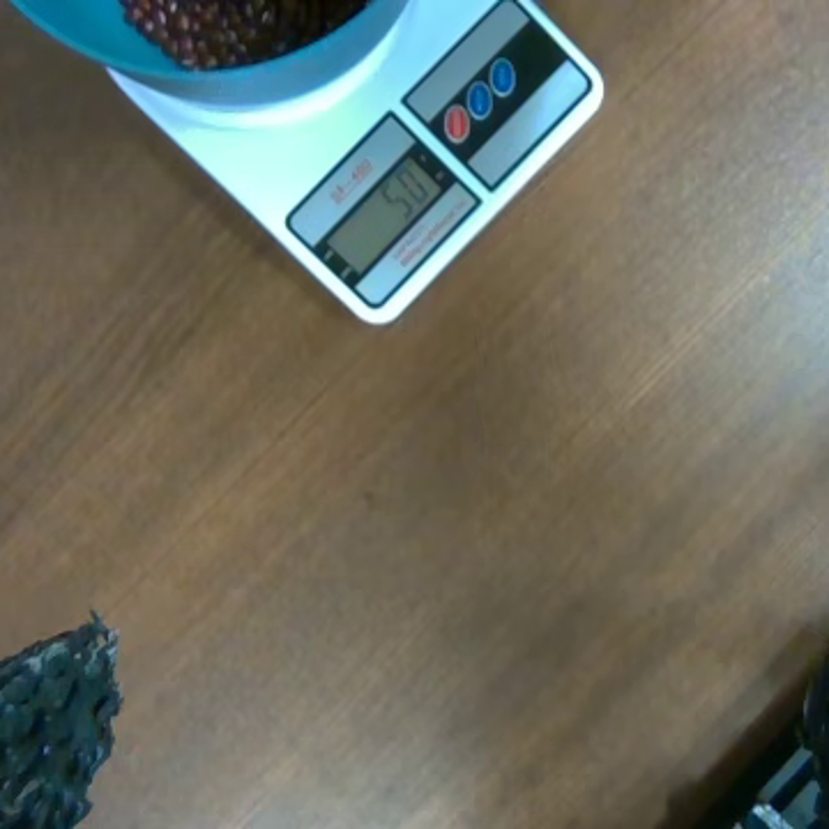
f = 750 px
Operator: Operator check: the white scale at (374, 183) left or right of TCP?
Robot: left
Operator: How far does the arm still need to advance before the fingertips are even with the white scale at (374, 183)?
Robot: about 26.5 cm
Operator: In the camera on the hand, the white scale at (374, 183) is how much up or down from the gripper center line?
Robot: up 2.0 cm
